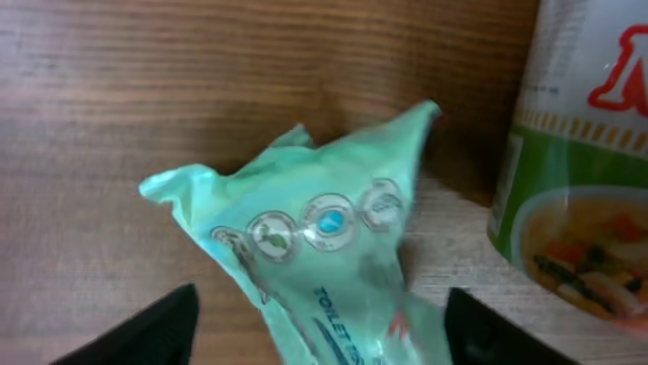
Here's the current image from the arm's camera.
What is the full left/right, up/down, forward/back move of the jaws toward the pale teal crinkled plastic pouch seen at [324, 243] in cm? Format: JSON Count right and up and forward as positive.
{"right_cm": 0.1, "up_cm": 1.5, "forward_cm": 0.7}
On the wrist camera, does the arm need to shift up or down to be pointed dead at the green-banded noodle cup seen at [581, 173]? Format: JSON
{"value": "up"}
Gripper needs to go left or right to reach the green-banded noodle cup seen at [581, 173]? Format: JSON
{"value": "right"}
